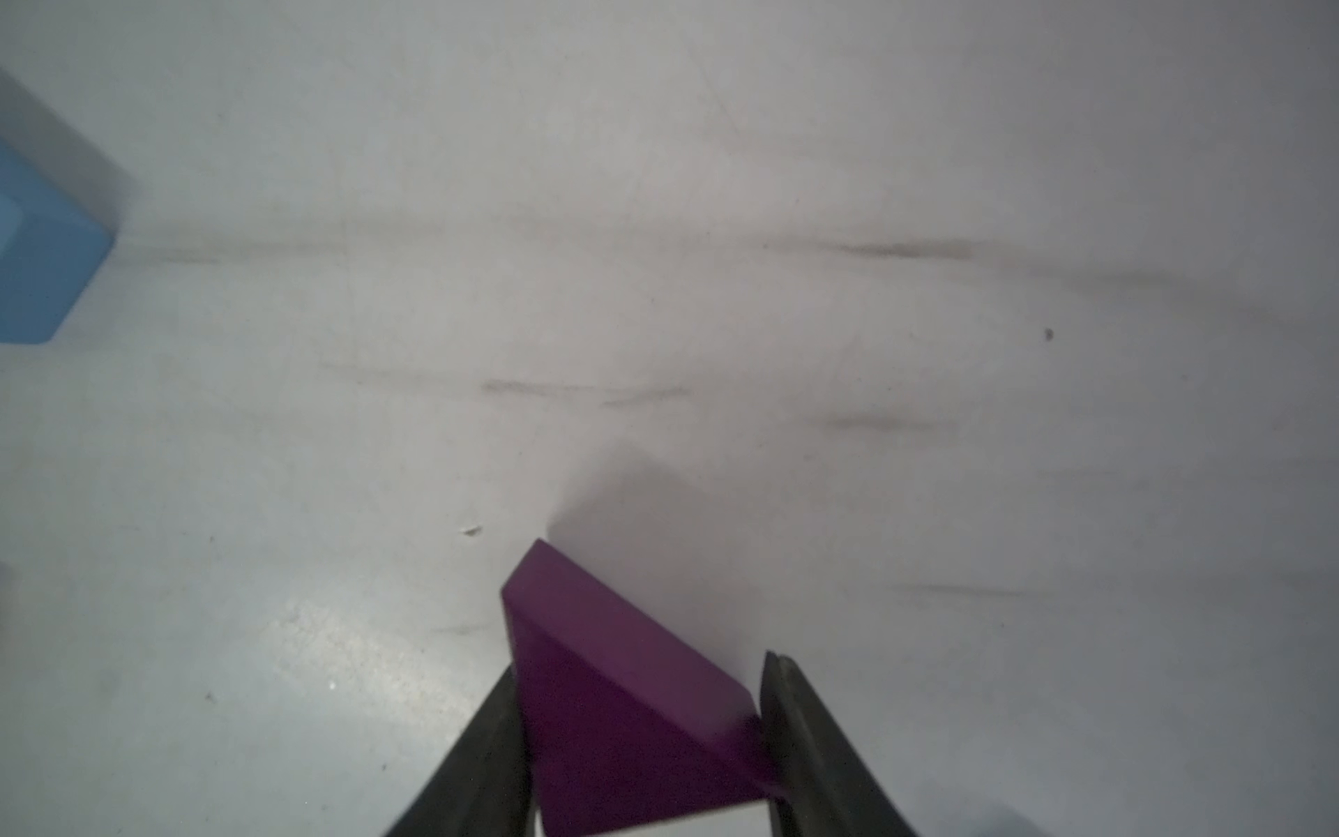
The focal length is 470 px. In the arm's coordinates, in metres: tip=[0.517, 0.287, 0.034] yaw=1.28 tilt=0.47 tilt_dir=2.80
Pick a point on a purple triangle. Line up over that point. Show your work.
Purple triangle: at (614, 696)
Going straight down, the gripper lands at: (661, 686)
Offset right in the image ≈ -0.008 m
Offset up in the image ≈ 0.009 m, after correcting for the viewing angle (in raw pixels, the point is below the landing spot)
Image right, in the arm's axes = (cos(yaw), sin(yaw)) = (cos(1.28), sin(1.28)) = (0.287, 0.958)
Image up, in the arm's axes = (-sin(yaw), cos(yaw)) = (-0.958, 0.287)
Move = offset right × image right + offset up × image up = -0.008 × (0.287, 0.958) + 0.009 × (-0.958, 0.287) = (-0.011, -0.005) m
New position = tip + move = (0.517, 0.287) + (-0.011, -0.005) = (0.506, 0.282) m
Distance to move = √((-0.011)² + (-0.005)²) = 0.012 m
Lined up before moving (within 0.02 m)? 0.012 < 0.02, so yes
